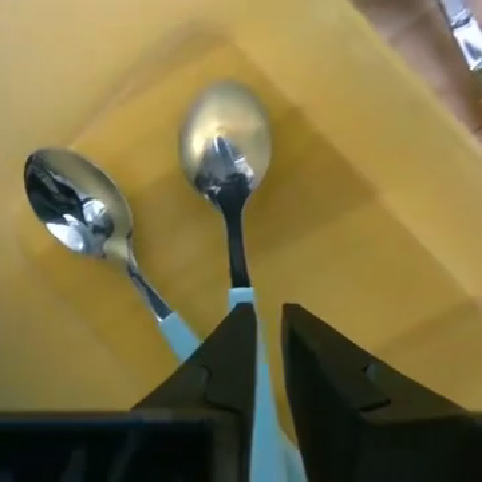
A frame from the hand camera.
Question: Does the part of the yellow bin at (402,240) fall inside the right half of the frame?
A) yes
B) no
Answer: A)

Question: Drag the spoon at (81,206) horizontally toward the nearest side edge of the frame. Which of its sides is at the back, left or right?
A) right
B) left
Answer: A)

Question: Reading the camera's view from left to right, is the gripper reached after the spoon at (81,206)?
A) no
B) yes
Answer: B)

